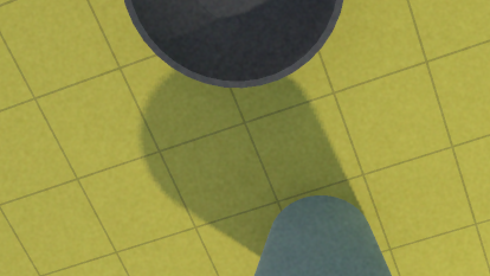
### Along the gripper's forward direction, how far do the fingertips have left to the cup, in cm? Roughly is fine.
10cm

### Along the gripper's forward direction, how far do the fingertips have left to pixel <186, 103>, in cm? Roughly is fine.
18cm

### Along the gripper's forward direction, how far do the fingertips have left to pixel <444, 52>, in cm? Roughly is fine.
17cm

